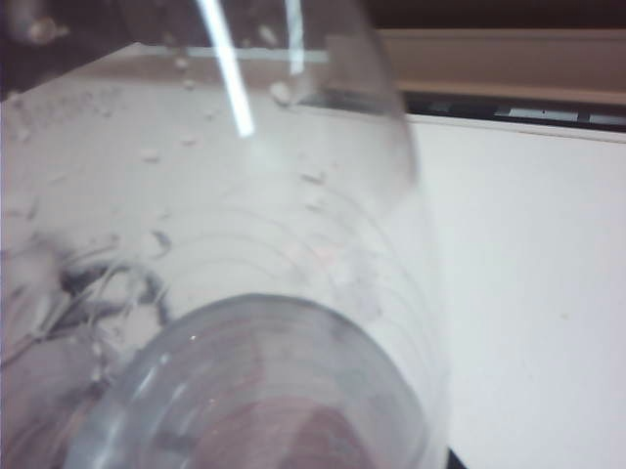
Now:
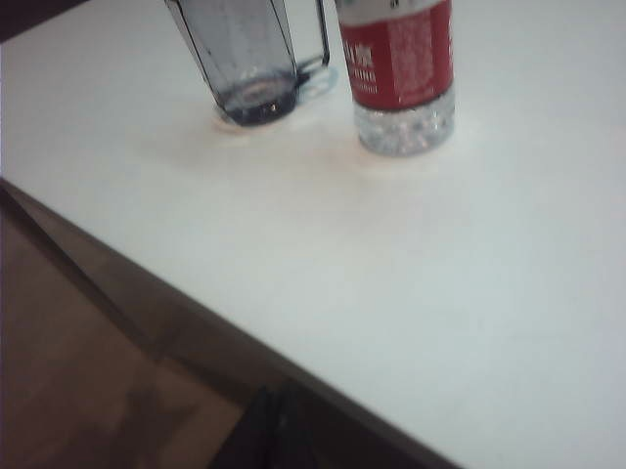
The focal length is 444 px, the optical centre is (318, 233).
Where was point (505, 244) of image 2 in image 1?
out of view
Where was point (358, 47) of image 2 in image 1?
out of view
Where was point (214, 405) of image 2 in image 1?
out of view
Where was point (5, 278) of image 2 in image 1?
out of view
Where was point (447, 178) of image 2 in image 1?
out of view
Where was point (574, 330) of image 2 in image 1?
out of view
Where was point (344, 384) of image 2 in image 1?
out of view
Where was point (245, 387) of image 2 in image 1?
out of view
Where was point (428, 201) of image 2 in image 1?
out of view
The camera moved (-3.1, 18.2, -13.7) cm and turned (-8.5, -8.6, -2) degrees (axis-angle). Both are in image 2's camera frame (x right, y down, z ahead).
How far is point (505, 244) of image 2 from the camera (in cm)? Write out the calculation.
Match in image 1: out of view, so can't triangulate
Depth by eye ≈ 21.9 cm
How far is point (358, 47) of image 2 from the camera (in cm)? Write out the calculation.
Match in image 1: out of view, so can't triangulate
Depth by eye ≈ 24.2 cm
